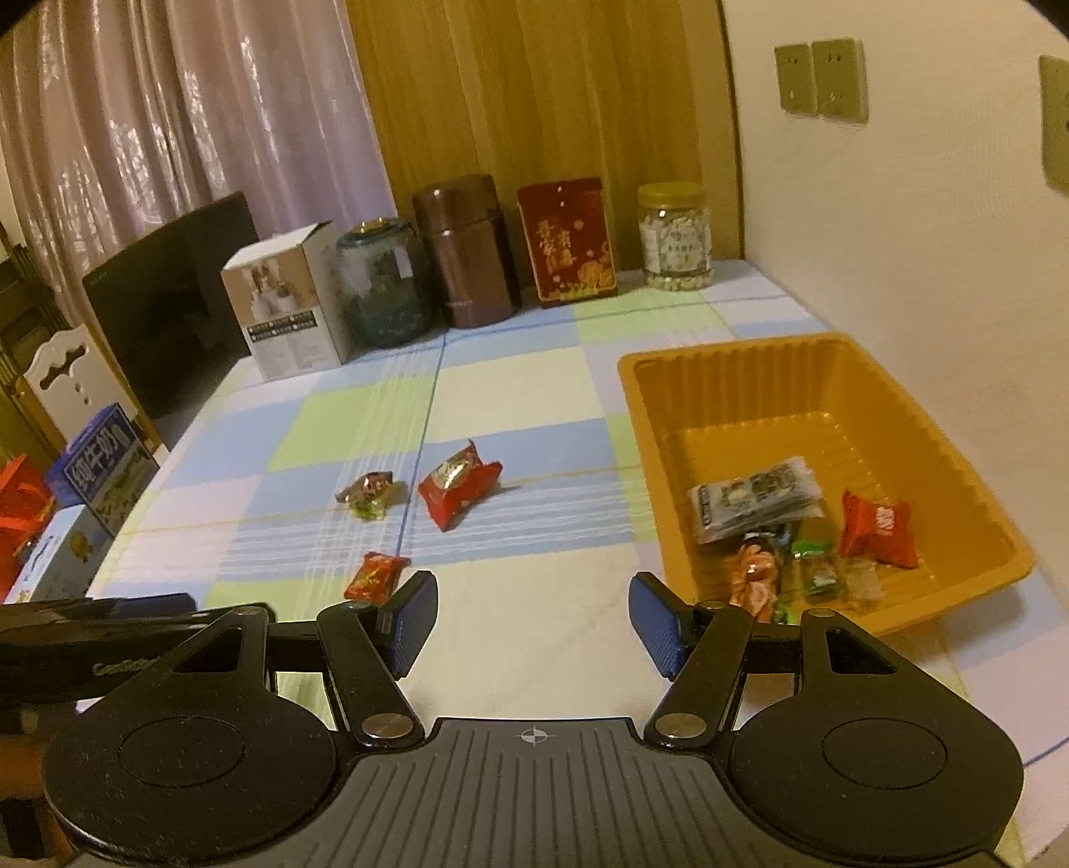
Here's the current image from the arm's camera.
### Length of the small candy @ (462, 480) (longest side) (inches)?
2.2 in

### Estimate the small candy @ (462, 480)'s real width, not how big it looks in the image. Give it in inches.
1.5 in

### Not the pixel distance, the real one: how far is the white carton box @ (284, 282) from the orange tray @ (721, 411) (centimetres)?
53.7 cm

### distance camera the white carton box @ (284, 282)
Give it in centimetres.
55.7 cm

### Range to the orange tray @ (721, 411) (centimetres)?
39.7 cm

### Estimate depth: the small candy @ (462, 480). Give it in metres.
0.376 m

